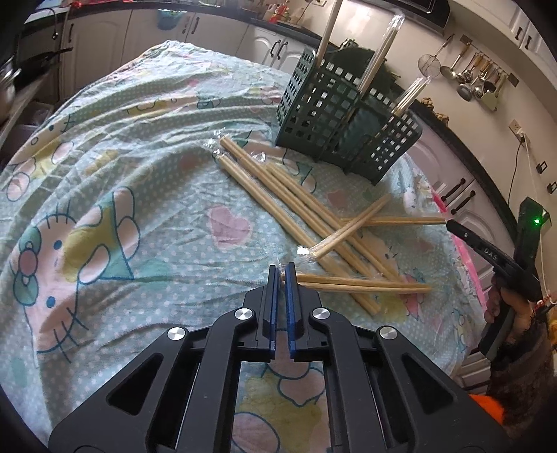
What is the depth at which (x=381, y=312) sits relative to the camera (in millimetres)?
158

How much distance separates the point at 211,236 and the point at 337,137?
189 millimetres

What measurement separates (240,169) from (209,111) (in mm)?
110

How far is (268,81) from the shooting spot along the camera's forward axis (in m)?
0.405

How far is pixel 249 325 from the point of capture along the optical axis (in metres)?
0.075

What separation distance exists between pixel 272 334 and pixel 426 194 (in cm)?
49.9

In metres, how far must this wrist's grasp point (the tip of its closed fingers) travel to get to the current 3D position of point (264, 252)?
0.024

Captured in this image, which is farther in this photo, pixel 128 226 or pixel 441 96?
pixel 441 96

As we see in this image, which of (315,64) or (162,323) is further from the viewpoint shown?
(315,64)

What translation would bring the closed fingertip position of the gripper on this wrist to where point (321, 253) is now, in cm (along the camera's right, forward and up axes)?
(3.3, 2.9, 1.1)

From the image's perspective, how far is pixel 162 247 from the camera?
118mm

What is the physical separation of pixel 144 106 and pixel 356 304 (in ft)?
0.970

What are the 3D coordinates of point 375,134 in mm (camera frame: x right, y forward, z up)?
(121, 233, 110)

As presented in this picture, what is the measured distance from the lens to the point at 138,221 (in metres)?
0.119

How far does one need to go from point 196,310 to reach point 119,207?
8.3cm

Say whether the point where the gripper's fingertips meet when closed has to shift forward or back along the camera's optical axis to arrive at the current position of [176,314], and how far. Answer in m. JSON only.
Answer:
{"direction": "back", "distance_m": 0.032}

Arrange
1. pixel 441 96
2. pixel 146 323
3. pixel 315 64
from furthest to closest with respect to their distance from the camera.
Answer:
pixel 441 96, pixel 315 64, pixel 146 323

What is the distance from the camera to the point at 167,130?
0.185m

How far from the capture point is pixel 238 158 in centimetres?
19.2

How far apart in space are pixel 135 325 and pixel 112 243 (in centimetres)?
5.2

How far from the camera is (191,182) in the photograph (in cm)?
15.7

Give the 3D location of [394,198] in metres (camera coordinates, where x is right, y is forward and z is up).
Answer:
(0.183, 0.301, 0.038)

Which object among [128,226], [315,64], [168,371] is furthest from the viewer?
[315,64]

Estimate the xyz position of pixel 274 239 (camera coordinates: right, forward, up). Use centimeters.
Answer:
(-0.3, 15.8, -1.3)

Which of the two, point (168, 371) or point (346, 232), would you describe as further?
point (346, 232)

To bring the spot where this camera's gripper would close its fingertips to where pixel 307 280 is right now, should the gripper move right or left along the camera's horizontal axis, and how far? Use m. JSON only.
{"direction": "right", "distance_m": 0.020}

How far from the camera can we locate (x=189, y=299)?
108 millimetres
